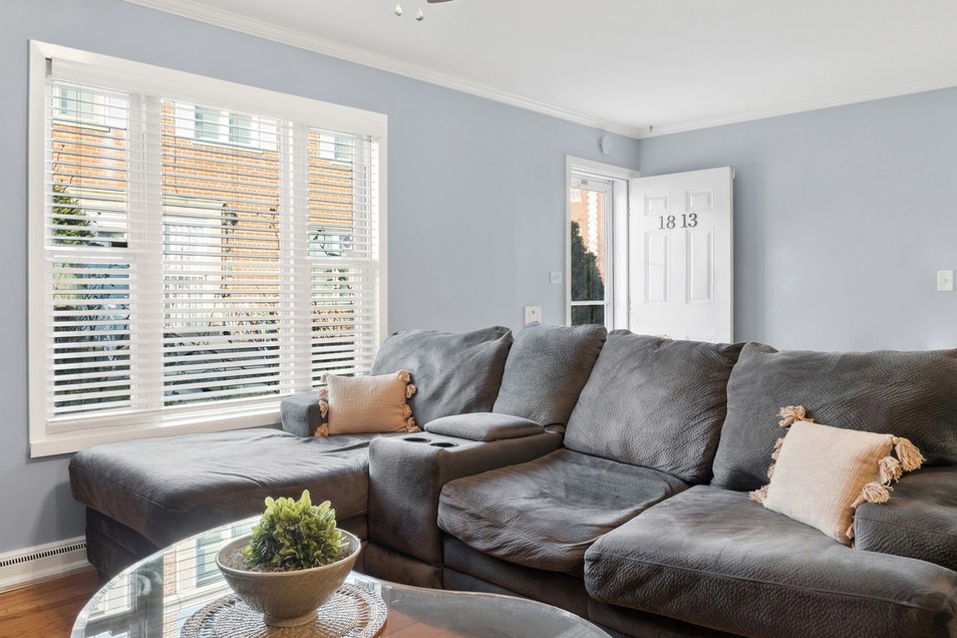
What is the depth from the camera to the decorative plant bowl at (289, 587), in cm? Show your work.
Opposite edges: (216, 558), (361, 548)
Physical size parallel to the image plane ≈ 27.6 cm
Size in pixels = √((361 − 216)² + (558 − 548)²) = 145 px
Focal length ≈ 720 px
Depth = focal length × physical size / size in pixels = 720 × 27.6 / 145 = 137.0 cm
